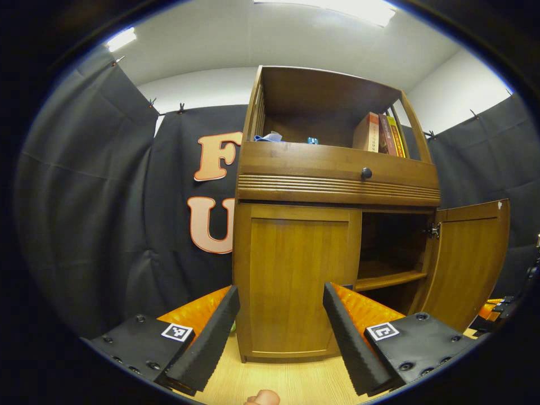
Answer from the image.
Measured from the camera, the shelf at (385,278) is 15.1 inches away.
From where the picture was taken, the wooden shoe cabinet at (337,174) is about 14.3 inches away.
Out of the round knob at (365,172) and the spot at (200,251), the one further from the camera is the spot at (200,251).
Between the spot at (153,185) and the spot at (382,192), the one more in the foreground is the spot at (382,192).
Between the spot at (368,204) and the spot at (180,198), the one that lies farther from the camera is the spot at (180,198).
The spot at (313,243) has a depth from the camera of 14.1 inches.
